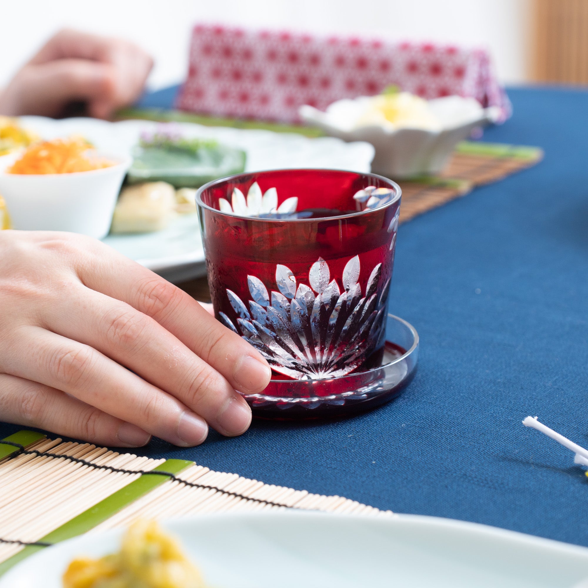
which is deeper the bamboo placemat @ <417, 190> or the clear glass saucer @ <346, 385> The bamboo placemat.
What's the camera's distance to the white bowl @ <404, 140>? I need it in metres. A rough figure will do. 0.70 metres.
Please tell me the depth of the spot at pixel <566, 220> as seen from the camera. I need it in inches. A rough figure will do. 25 inches.
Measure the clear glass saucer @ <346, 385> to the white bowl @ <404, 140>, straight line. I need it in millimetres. 297 millimetres.
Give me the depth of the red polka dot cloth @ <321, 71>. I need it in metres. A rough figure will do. 0.93 metres.
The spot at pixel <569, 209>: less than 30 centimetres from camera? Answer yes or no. No.
